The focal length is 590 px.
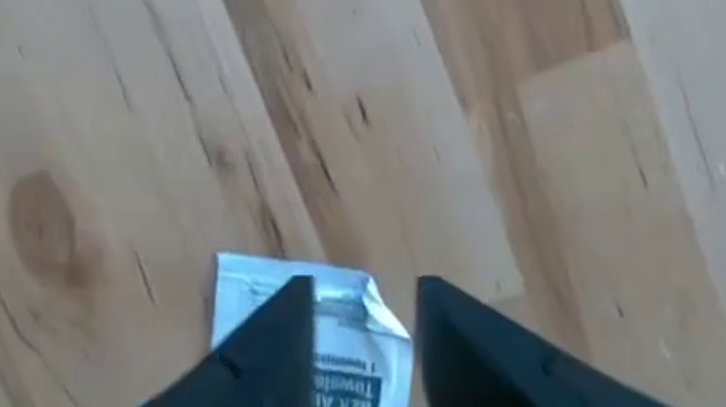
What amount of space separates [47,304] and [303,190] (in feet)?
0.236

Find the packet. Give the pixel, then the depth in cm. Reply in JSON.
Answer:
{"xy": [332, 382], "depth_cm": 14.8}

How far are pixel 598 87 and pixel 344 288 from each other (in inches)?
3.01

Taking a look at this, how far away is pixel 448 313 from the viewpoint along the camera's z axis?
8.7cm

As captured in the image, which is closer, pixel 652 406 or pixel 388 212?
pixel 652 406

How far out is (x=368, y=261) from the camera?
14.5cm

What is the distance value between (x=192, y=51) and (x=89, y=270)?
61 millimetres

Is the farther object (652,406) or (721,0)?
(721,0)

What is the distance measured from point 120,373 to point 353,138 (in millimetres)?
85

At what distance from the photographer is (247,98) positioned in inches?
5.46

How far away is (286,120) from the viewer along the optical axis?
0.140 metres

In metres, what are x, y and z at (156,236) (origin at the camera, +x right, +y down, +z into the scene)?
(-0.052, 0.008, 0.142)

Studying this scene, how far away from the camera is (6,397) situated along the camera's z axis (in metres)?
0.146

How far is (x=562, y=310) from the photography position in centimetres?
14.8

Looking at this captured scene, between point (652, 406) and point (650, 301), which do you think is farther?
point (650, 301)

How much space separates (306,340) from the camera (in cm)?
8.2

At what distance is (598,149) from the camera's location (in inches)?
5.63

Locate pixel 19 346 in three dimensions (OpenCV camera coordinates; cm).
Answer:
(-8.9, 3.7, 14.4)
